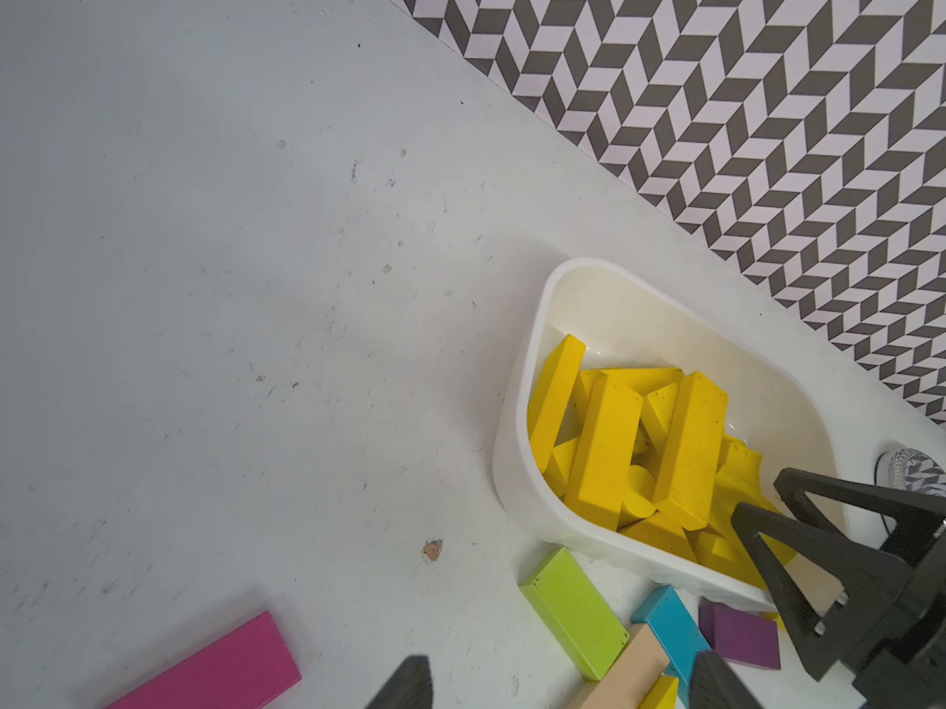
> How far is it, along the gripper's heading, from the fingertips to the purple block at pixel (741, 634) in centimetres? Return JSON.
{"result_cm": 13.9}
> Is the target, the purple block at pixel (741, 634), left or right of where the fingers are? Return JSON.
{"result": "right"}
